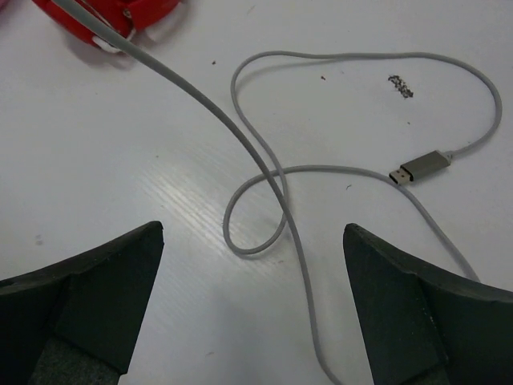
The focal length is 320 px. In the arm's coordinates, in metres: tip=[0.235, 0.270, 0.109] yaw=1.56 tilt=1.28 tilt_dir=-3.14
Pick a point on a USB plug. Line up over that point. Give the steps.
USB plug: at (424, 166)
Where the gripper would land: (264, 265)
Error right in the picture: about 0.130 m
Error up in the picture: about 0.077 m
Picture right, in the arm's axes = (cos(yaw), sin(yaw)) = (cos(1.56), sin(1.56)) = (0.011, 1.000)
Picture up, in the arm's axes = (-sin(yaw), cos(yaw)) = (-1.000, 0.011)
Move = error right * picture right + error up * picture up = 0.130 * (0.011, 1.000) + 0.077 * (-1.000, 0.011) = (-0.076, 0.131) m
Goal = tip + move = (0.235, 0.270) + (-0.076, 0.131) = (0.159, 0.401) m
Distance to move = sqrt((-0.076)^2 + 0.131^2) = 0.151 m
Already lined up (within 0.02 m)? 0.151 >= 0.02, so no
